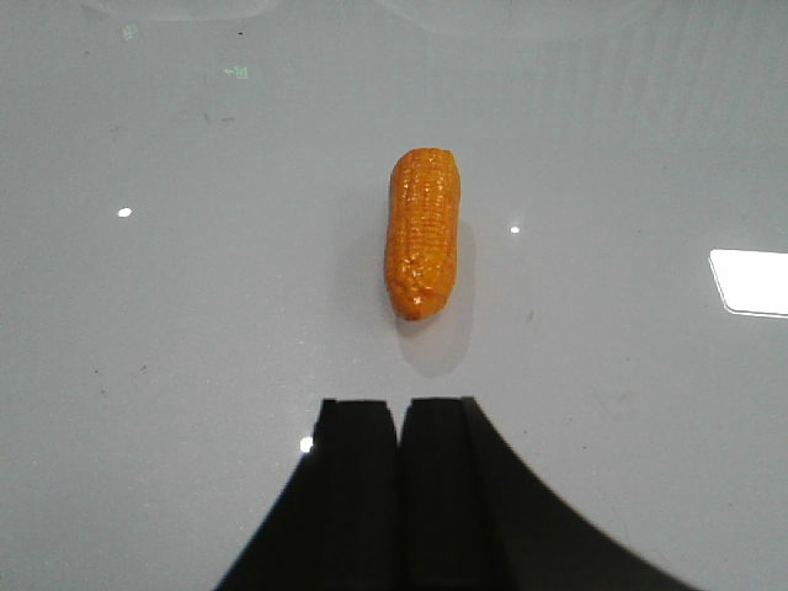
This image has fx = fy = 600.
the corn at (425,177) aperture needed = 1.4 inches
